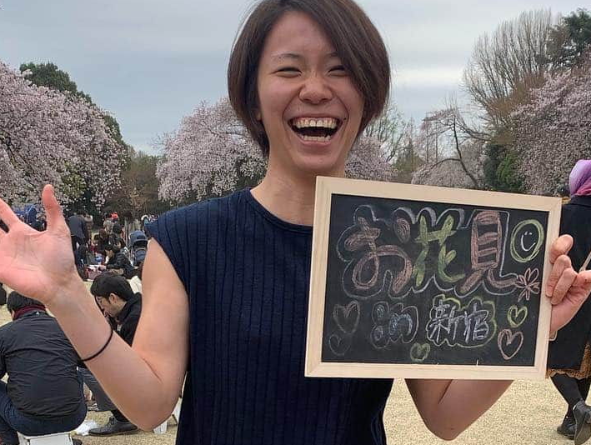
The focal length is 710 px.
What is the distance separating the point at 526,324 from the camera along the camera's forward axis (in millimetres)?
1399

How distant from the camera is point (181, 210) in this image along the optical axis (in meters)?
1.48

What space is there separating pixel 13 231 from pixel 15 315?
468cm

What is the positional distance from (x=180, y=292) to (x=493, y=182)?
43.4m

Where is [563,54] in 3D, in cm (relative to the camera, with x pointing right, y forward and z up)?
(1589, 4215, 993)

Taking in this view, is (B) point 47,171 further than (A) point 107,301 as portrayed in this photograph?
Yes

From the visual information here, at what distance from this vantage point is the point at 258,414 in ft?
4.38

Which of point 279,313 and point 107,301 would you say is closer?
point 279,313

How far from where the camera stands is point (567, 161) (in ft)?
87.6

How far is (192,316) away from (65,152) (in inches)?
874

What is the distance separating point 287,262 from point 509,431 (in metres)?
4.83

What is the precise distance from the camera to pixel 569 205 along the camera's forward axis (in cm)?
509

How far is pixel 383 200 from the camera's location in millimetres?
1318

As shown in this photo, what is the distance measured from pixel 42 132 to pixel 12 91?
142cm

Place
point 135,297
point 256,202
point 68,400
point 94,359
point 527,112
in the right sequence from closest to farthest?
point 94,359, point 256,202, point 68,400, point 135,297, point 527,112

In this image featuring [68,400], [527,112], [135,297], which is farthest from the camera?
[527,112]

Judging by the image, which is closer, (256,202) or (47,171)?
(256,202)

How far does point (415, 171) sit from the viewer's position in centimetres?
4674

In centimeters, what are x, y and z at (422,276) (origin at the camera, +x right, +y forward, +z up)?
(25, 137, -10)

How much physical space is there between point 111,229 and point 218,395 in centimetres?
2074

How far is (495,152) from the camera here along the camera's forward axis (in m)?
43.0

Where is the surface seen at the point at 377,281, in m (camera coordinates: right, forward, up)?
(0.16, 1.34, -0.11)

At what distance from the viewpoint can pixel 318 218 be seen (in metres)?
1.28
